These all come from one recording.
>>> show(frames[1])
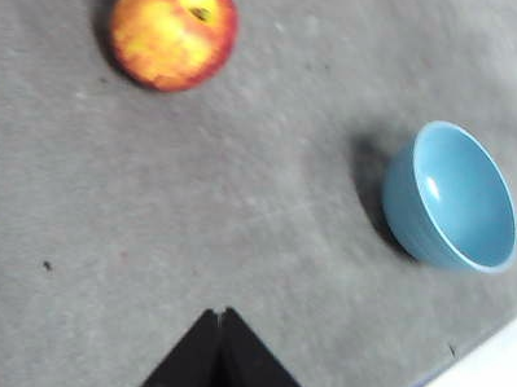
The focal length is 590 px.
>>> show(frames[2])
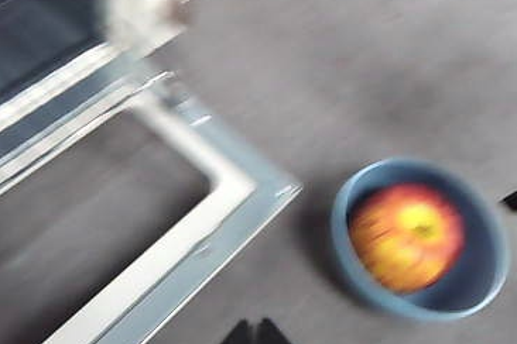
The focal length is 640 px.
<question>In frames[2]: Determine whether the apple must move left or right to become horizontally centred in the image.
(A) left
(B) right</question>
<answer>A</answer>
